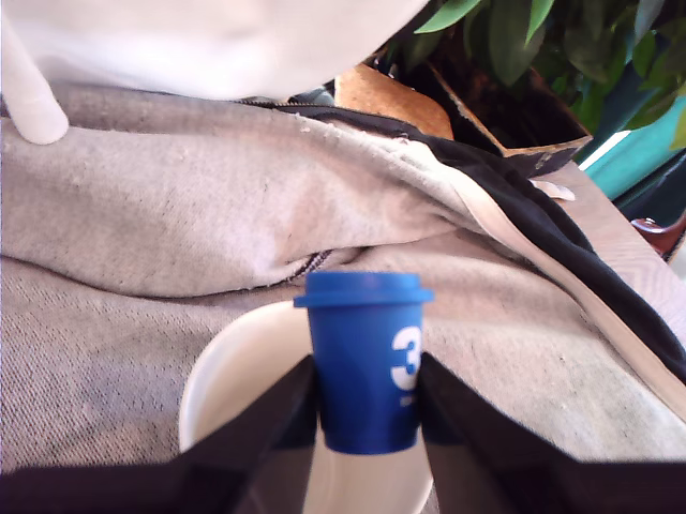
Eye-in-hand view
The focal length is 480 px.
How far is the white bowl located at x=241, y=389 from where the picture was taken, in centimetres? 17.0 centimetres
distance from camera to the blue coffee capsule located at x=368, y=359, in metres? 0.107 metres
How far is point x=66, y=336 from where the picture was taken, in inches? 8.3 inches
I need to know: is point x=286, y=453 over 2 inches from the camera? yes
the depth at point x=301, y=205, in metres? 0.268 metres
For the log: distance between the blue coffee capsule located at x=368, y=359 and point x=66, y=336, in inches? 6.5 inches
